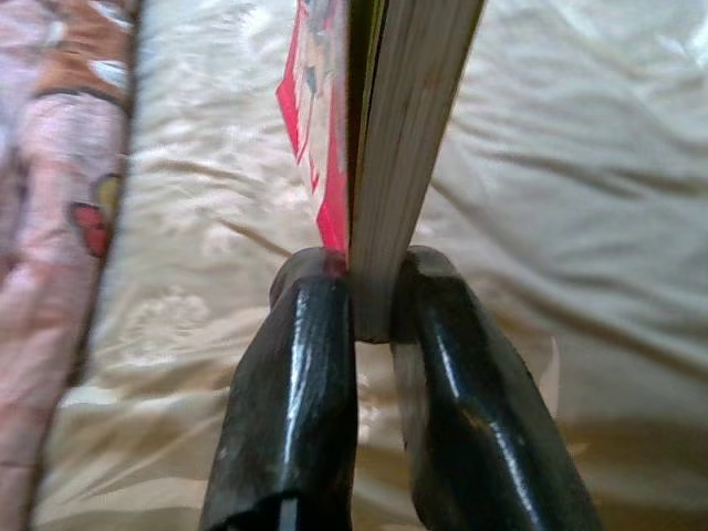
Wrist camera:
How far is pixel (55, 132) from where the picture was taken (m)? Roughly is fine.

0.36

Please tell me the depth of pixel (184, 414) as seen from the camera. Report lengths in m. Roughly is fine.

0.25

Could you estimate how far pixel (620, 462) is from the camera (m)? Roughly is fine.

0.22

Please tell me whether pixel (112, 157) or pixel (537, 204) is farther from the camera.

pixel (112, 157)

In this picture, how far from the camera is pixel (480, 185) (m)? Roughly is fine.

0.31

